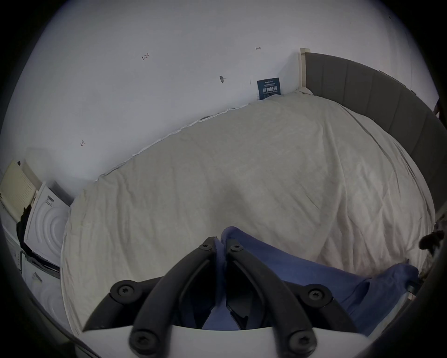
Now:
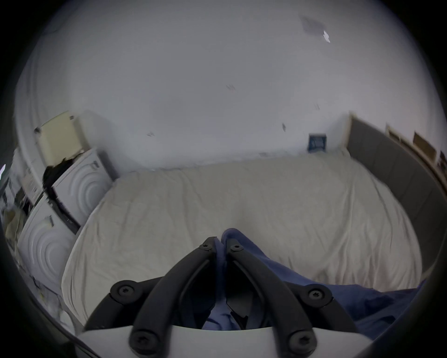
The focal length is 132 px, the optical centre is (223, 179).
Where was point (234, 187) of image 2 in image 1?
[169, 167]
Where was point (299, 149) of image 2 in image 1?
[248, 100]
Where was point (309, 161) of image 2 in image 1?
[262, 108]
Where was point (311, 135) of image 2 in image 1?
[260, 82]
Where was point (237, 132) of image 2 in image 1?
[166, 102]
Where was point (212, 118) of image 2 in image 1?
[133, 98]
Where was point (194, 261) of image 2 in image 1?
on the gripper
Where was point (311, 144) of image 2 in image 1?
[262, 92]
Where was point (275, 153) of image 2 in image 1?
[220, 112]
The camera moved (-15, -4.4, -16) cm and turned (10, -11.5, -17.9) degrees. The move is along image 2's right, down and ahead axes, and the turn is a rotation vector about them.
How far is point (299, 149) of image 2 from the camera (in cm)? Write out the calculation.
In image 1: (248, 100)
Lens distortion: too large to triangulate
Depth ≈ 92.9 cm
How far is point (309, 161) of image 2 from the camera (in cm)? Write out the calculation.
In image 1: (262, 108)
Lens distortion: too large to triangulate
Depth ≈ 76.3 cm
